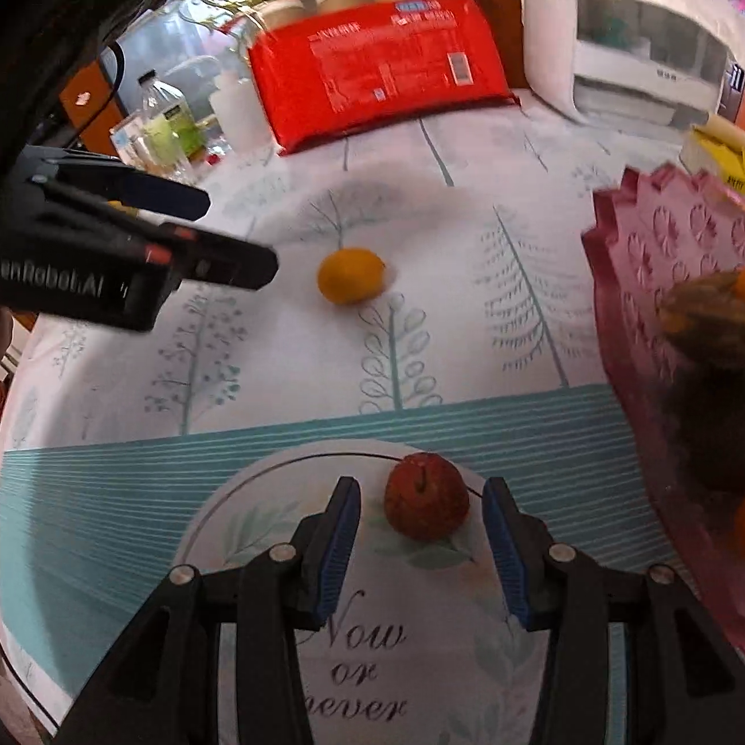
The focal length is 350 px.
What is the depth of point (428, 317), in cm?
18.2
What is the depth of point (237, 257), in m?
0.10
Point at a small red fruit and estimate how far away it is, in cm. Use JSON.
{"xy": [427, 495], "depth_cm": 11.6}
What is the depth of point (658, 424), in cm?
7.7
